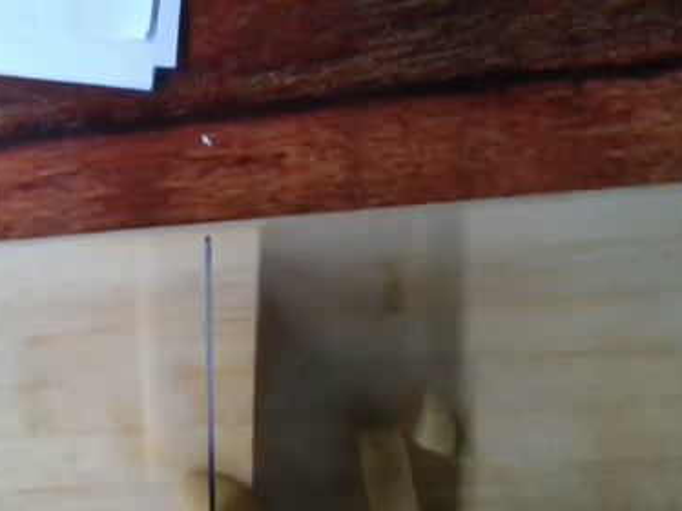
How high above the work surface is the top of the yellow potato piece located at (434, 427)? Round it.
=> 1 inch
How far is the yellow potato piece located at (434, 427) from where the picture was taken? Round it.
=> 12 inches
